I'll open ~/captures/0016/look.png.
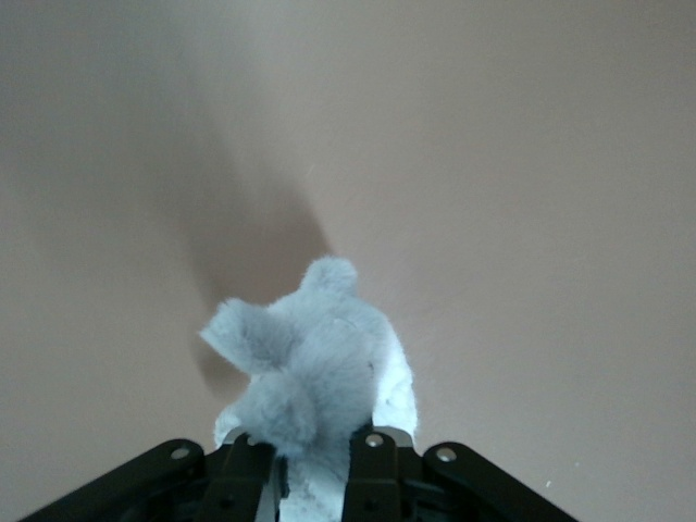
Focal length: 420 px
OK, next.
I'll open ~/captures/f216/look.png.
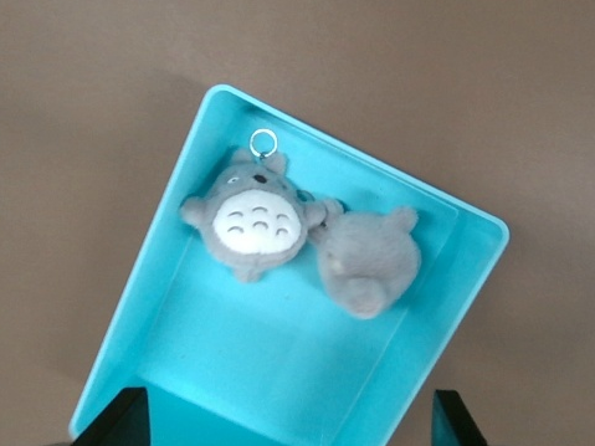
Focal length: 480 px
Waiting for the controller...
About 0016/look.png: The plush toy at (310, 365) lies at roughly 5.1 inches from the camera.
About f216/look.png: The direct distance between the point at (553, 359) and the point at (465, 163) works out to 8.6 inches.
